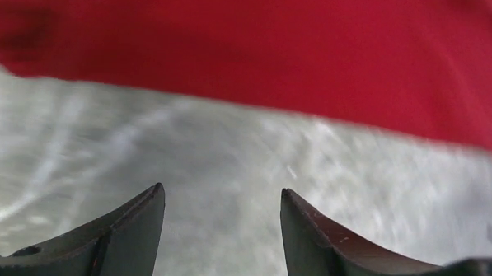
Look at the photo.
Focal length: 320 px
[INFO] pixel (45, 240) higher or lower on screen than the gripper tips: lower
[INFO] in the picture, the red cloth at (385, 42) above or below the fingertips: above
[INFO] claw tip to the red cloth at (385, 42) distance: 165 mm
